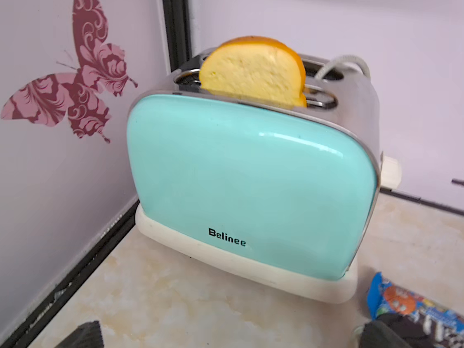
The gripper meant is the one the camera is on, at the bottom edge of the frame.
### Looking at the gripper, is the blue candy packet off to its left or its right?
right

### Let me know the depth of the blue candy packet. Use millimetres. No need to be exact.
262 mm

